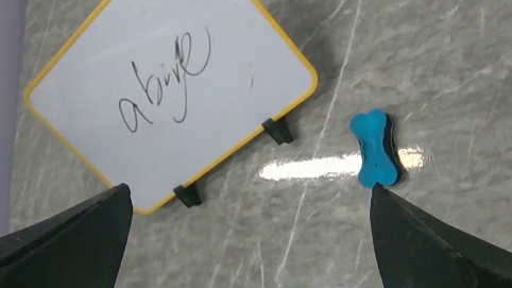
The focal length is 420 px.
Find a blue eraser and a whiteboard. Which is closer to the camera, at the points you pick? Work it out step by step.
Blue eraser: at (372, 128), depth ≈ 39.1 cm
Whiteboard: at (171, 77), depth ≈ 45.2 cm
Compare the depths: 39.1 < 45.2
Closer: blue eraser
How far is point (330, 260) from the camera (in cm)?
42.0
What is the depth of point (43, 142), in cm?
75.6
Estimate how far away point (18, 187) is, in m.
0.784
